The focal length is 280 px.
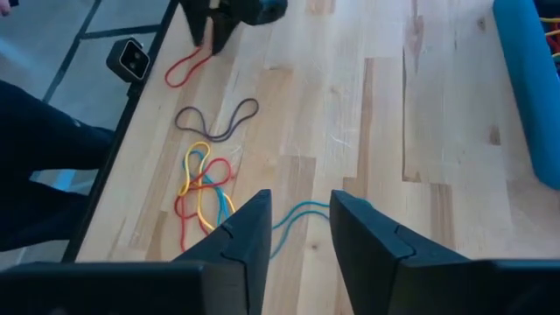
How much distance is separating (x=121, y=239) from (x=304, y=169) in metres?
0.230

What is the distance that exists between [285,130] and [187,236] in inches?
6.39

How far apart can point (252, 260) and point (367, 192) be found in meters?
0.240

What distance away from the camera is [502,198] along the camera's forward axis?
25.2cm

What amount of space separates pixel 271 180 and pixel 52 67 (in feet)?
8.086

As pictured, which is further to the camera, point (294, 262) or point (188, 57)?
point (188, 57)

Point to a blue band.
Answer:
(302, 213)

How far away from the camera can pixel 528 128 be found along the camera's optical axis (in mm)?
259

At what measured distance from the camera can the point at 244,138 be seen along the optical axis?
34.7 cm

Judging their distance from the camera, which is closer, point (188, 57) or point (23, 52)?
point (188, 57)

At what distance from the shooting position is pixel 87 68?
1.916 metres

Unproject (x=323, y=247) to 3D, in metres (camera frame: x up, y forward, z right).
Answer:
(-0.087, 0.274, 0.043)

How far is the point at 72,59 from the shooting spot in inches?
79.00

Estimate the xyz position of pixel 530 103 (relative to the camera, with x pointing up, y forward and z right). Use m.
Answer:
(0.047, 0.252, 0.225)

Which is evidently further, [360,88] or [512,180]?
[360,88]

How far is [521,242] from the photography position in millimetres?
235

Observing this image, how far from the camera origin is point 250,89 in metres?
0.374

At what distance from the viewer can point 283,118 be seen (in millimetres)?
344
